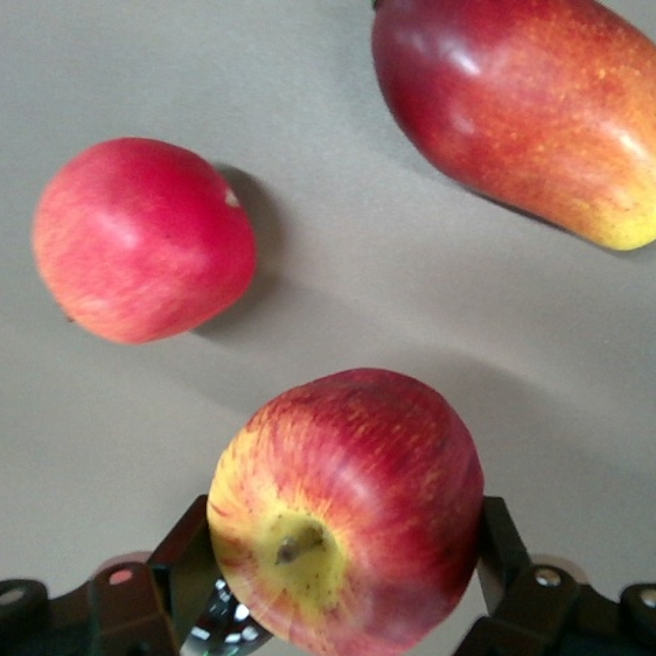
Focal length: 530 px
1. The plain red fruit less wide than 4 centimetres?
no
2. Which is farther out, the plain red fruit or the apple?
plain red fruit
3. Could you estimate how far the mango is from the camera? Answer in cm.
15.5
